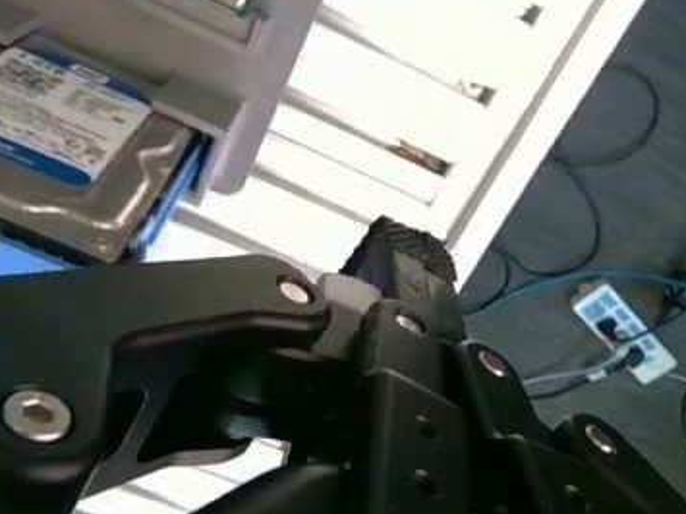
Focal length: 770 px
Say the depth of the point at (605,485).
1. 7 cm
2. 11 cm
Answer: 2. 11 cm
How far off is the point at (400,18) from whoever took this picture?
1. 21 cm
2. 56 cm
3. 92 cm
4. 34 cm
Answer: 4. 34 cm
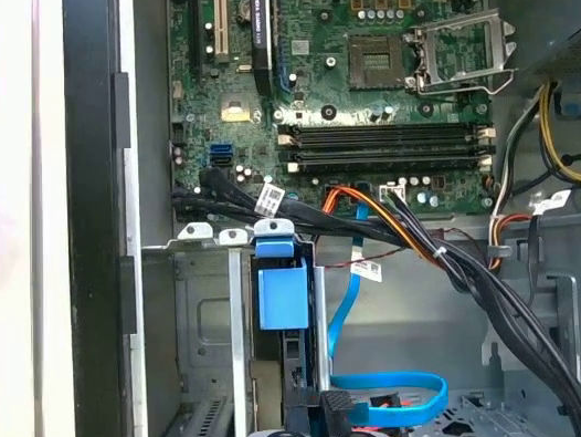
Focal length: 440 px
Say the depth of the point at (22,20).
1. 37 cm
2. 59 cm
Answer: 1. 37 cm
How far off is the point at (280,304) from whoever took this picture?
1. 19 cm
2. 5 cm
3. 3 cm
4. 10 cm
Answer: 1. 19 cm
